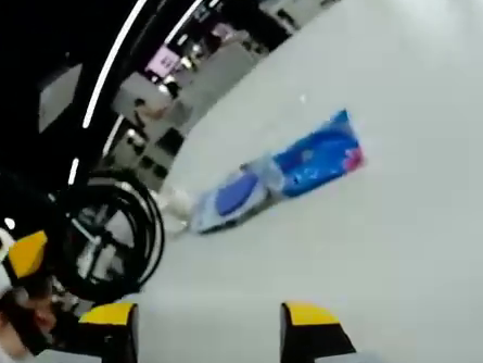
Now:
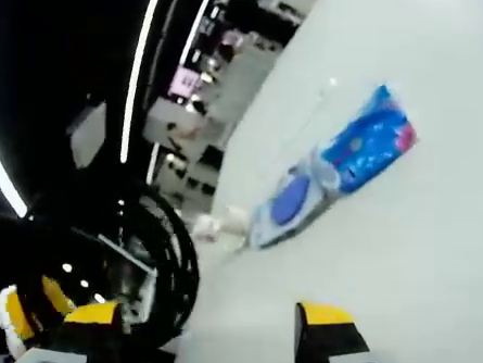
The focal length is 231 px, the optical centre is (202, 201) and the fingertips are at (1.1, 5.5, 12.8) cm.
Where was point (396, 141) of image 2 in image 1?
[344, 161]
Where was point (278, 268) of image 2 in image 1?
[213, 255]
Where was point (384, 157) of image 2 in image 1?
[329, 172]
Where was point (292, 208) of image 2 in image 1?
[235, 201]
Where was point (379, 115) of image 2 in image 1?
[334, 135]
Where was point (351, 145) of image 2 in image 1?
[302, 155]
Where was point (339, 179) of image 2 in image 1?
[283, 184]
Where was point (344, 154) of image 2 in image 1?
[293, 162]
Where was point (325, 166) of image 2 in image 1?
[273, 169]
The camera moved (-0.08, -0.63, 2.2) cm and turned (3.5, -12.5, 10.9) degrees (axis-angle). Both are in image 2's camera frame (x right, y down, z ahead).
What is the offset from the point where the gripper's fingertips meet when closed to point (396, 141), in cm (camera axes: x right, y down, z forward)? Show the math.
Same point in image 1: (344, 161)
Lens distortion: too large to triangulate
Estimated depth ≈ 17.1 cm
Right of the camera ≈ 20.2 cm
Down from the camera ≈ -6.2 cm
Offset = (right, down, depth) − fingertips = (20.2, -6.2, 17.1) − (1.1, 5.5, 12.8) = (19.1, -11.7, 4.3) cm
Would the fingertips close on that exact spot? no
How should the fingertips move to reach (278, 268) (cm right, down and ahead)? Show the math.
Same point in image 1: (213, 255)
Lens distortion: small
Without the rotation = (213, 255) rotated by (-3.5, 12.5, -10.9) degrees = (277, 264)
Shift in y = 264 − 268 = -4 px, too small to triangulate
Estimated depth ≈ 34.0 cm
Right of the camera ≈ 11.9 cm
Down from the camera ≈ 10.7 cm
Offset = (right, down, depth) − fingertips = (11.9, 10.7, 34.0) − (1.1, 5.5, 12.8) = (10.8, 5.2, 21.2) cm
Would the fingertips close on that exact spot? no
